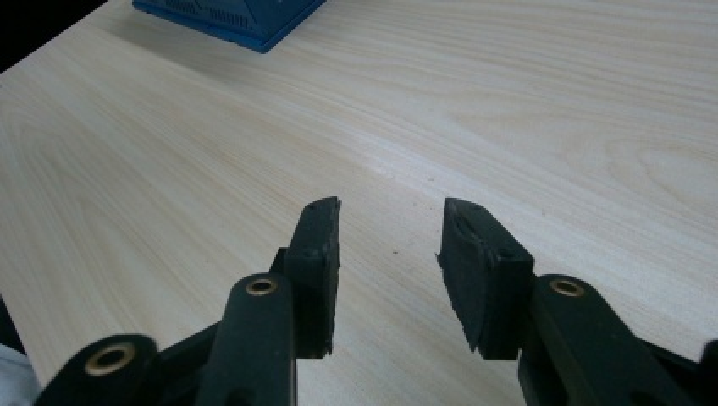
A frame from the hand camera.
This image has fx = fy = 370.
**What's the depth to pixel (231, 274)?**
0.190m

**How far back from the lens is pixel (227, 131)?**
0.255m

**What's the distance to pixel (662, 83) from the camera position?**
0.188m

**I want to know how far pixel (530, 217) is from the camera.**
0.166m

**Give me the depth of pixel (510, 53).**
0.228m

